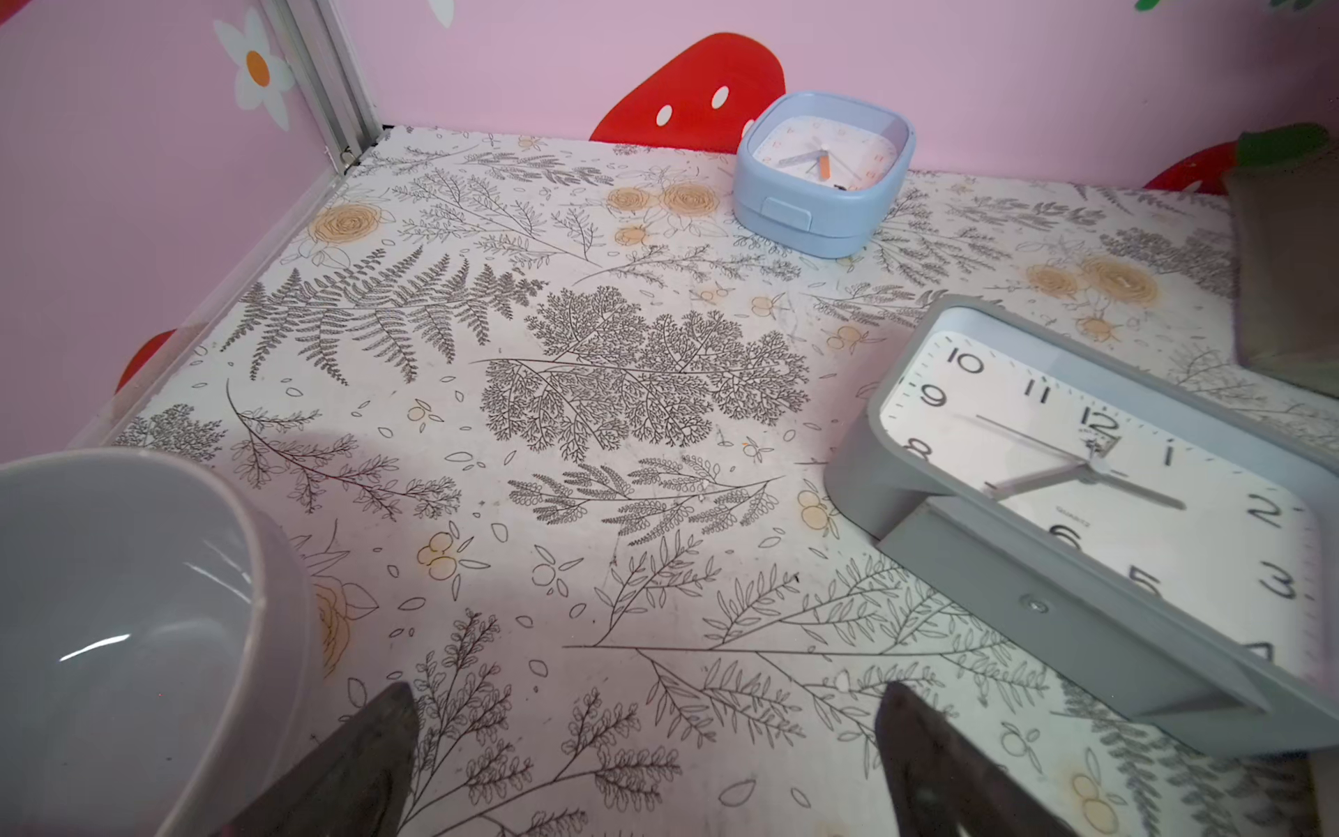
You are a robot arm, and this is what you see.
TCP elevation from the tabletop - 55 mm
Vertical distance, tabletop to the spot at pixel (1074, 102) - 29 mm
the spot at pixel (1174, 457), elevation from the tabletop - 23 mm
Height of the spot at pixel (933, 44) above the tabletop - 58 mm
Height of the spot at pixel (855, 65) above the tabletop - 47 mm
